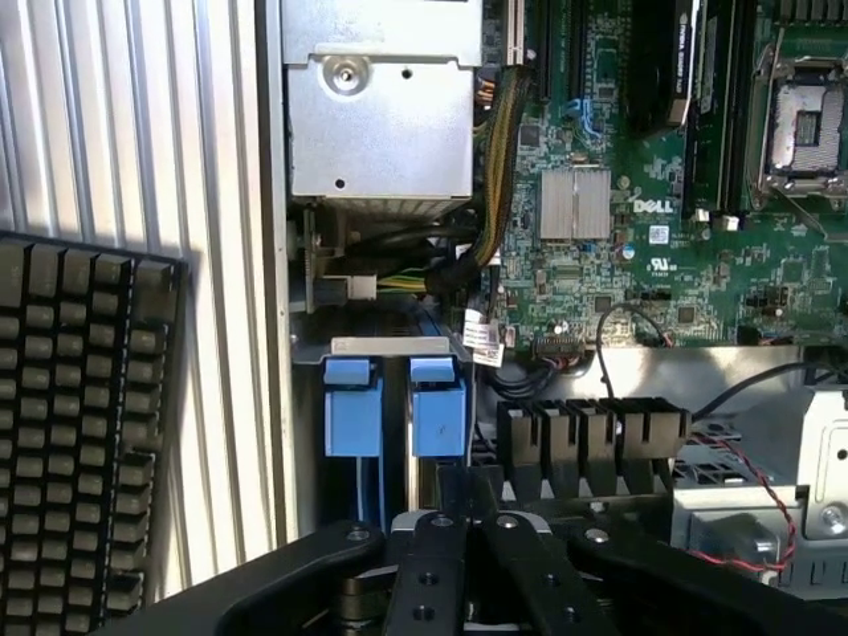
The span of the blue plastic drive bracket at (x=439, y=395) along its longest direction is 4.0 cm.
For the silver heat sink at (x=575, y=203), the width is 4.2 cm.
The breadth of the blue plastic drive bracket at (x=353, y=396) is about 2.1 cm.
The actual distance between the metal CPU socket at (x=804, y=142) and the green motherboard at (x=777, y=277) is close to 8.8 cm.
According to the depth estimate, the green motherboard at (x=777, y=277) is 35.0 cm from the camera.
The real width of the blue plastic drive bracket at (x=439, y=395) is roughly 2.1 cm.
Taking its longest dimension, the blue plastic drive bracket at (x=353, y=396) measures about 3.8 cm.
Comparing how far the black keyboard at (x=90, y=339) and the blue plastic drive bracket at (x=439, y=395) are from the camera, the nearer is the blue plastic drive bracket.
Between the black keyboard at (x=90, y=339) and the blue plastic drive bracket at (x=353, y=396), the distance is 20.4 cm.
